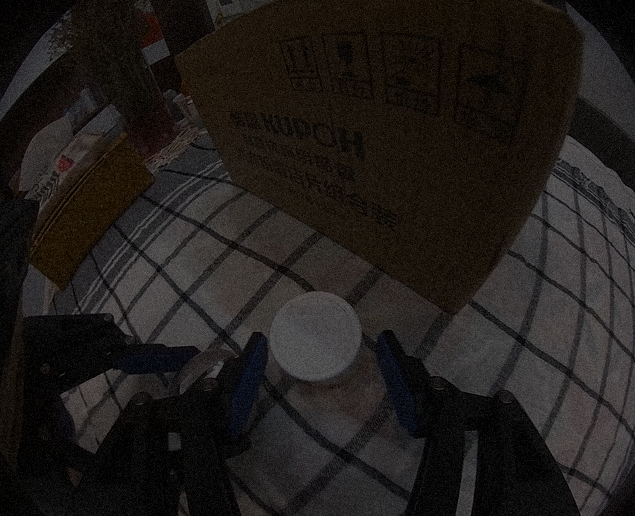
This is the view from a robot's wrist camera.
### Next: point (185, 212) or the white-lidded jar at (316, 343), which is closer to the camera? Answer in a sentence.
The white-lidded jar at (316, 343) is closer to the camera.

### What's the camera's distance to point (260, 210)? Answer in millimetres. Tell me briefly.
Estimated at 204 millimeters.

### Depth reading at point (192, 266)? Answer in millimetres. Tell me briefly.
Maybe 185 millimeters.

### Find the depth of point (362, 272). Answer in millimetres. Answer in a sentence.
It's 155 millimeters away.

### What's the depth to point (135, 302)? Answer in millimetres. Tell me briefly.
Approximately 177 millimeters.

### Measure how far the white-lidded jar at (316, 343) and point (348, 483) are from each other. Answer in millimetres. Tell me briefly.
Approximately 81 millimeters.

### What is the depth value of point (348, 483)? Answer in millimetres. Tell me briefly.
91 millimeters.

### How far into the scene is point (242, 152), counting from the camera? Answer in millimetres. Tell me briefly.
Around 157 millimeters.

